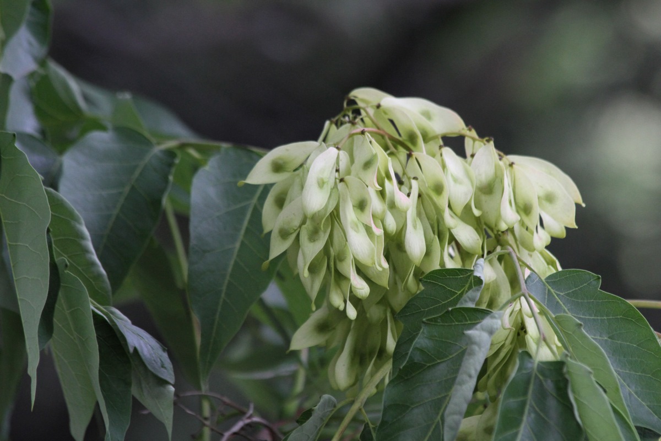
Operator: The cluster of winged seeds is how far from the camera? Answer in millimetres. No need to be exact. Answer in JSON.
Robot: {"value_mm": 379}
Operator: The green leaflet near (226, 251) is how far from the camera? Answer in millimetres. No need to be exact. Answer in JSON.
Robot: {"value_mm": 454}
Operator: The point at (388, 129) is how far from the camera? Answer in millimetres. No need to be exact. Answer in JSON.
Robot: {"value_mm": 426}
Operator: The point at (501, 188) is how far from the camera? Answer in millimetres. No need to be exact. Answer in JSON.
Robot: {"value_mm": 394}
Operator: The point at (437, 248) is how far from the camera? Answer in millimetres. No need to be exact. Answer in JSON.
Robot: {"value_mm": 387}
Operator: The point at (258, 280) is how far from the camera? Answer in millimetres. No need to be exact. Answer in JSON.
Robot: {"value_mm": 447}
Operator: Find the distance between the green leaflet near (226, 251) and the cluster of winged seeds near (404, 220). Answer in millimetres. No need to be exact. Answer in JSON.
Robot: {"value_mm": 113}
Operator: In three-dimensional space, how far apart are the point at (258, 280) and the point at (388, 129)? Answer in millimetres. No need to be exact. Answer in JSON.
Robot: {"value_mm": 99}
